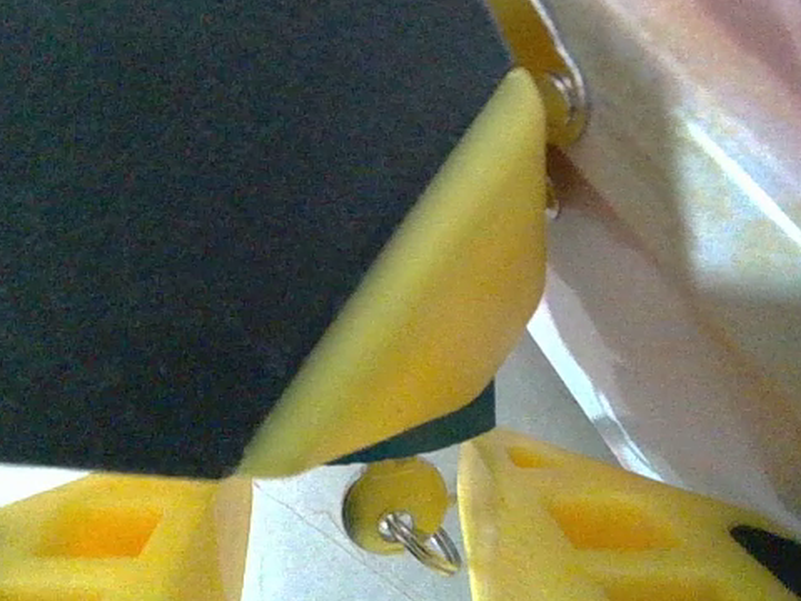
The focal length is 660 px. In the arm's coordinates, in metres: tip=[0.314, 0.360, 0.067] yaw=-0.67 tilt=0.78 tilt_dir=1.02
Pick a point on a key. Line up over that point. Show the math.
Key: at (396, 499)
Where the gripper would land: (353, 463)
Gap right in the image: about 0.005 m
Gap up in the image: about -0.005 m
Image right, in the arm's axes = (cos(yaw), sin(yaw)) = (cos(-0.67), sin(-0.67)) = (0.784, -0.621)
Image up, in the arm's axes = (-sin(yaw), cos(yaw)) = (0.621, 0.784)
Move = gap right * image right + gap up * image up = 0.005 * (0.784, -0.621) + (-0.005) * (0.621, 0.784) = (0.001, -0.007) m
Goal = tip + move = (0.314, 0.360) + (0.001, -0.007) = (0.315, 0.353) m
Distance to move = sqrt(0.001^2 + (-0.007)^2) = 0.007 m
Already lined up (within 0.02 m)? 0.007 < 0.02, so yes
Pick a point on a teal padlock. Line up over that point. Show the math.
Teal padlock: at (448, 433)
Where the gripper would land: (353, 463)
Gap right in the image: about 0.013 m
Gap up in the image: about 0.004 m
Image right, in the arm's axes = (cos(yaw), sin(yaw)) = (cos(-0.67), sin(-0.67)) = (0.784, -0.621)
Image up, in the arm's axes = (-sin(yaw), cos(yaw)) = (0.621, 0.784)
Move = gap right * image right + gap up * image up = 0.013 * (0.784, -0.621) + 0.004 * (0.621, 0.784) = (0.013, -0.005) m
Goal = tip + move = (0.314, 0.360) + (0.013, -0.005) = (0.327, 0.355) m
Distance to move = sqrt(0.013^2 + (-0.005)^2) = 0.014 m
Already lined up (within 0.02 m)? 0.014 < 0.02, so yes
